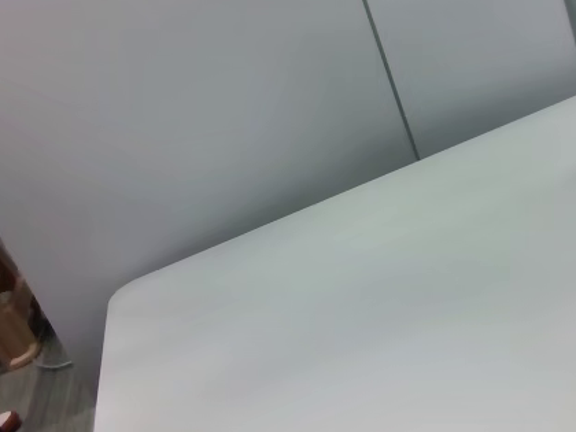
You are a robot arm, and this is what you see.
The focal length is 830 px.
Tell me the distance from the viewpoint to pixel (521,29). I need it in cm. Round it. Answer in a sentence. Pixel (521,29) lies at roughly 80 centimetres from the camera.
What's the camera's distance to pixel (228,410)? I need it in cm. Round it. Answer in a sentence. From the viewpoint of this photo, pixel (228,410) is 55 centimetres away.
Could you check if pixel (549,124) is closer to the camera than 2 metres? Yes
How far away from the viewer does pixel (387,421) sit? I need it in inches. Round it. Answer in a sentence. From the lens, pixel (387,421) is about 19 inches away.
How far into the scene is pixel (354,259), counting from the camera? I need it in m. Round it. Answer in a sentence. The camera sees pixel (354,259) at a depth of 0.66 metres.
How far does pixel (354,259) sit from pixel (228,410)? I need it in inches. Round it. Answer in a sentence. distance from pixel (228,410) to pixel (354,259) is roughly 7 inches
